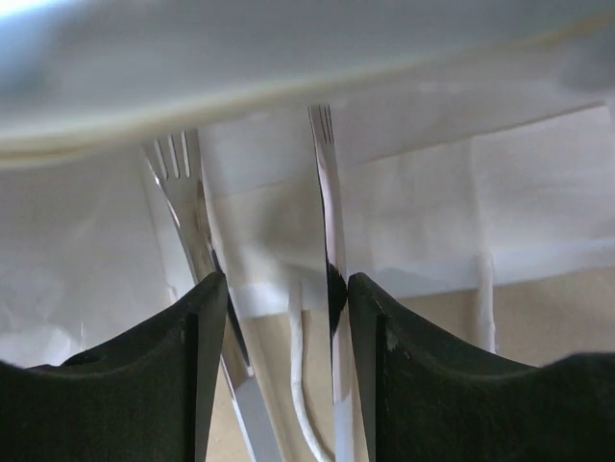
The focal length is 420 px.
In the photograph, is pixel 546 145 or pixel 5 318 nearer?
pixel 546 145

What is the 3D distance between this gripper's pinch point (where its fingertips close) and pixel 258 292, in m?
0.037

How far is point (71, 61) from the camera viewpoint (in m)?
0.177

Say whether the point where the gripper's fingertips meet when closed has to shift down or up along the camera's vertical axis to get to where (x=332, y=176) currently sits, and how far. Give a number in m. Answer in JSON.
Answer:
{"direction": "up", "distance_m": 0.039}

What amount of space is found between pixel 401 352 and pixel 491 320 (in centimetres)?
8.5

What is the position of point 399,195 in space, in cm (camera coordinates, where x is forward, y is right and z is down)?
(15.5, 3.4, -1.3)

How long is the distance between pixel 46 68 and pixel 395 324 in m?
0.186

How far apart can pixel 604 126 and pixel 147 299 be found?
200mm

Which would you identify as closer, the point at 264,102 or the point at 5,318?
the point at 264,102

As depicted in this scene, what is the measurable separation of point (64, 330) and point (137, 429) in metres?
0.206

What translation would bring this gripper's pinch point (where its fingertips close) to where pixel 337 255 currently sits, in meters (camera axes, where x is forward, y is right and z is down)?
(0.016, 0.019, -0.008)

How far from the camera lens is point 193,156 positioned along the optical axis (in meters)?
0.182

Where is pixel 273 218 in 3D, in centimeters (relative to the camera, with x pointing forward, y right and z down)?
(17.4, -1.5, -0.5)

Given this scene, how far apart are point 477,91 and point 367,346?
92 mm

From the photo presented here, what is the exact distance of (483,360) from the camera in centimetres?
7.4

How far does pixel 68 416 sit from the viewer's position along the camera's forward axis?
48 mm

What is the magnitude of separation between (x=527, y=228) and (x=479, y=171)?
25 millimetres

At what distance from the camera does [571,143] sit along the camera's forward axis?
5.27 inches

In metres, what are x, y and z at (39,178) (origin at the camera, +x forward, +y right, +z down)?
(0.218, -0.145, -0.028)

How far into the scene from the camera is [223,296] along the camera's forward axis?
0.138 meters

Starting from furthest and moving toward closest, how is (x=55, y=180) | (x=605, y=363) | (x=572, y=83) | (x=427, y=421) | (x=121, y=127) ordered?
(x=55, y=180) > (x=121, y=127) > (x=572, y=83) > (x=427, y=421) > (x=605, y=363)

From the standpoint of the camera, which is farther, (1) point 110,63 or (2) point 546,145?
(1) point 110,63

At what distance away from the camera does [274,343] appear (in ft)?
0.605

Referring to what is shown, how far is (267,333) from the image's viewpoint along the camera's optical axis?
0.185m

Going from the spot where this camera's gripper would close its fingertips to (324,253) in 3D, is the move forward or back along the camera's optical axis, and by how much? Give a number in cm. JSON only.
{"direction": "forward", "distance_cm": 1.9}

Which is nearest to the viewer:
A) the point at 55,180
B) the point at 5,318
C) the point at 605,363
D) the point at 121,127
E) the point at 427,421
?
the point at 605,363

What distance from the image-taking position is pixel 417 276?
0.157 m
